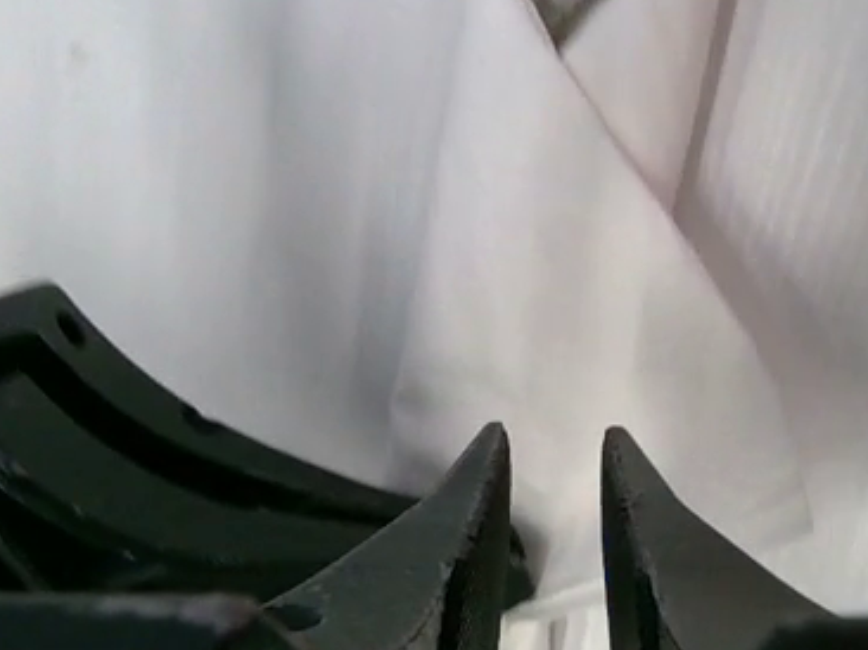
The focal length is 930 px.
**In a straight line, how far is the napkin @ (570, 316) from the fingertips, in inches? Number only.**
2.2

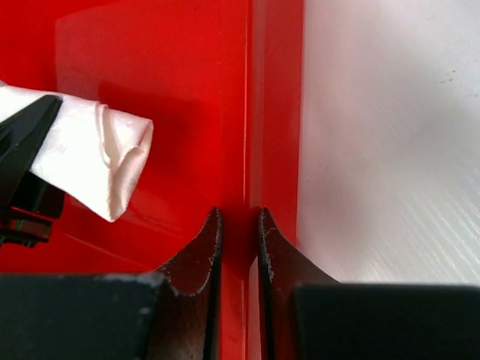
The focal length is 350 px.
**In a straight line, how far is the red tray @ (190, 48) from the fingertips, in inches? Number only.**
5.1

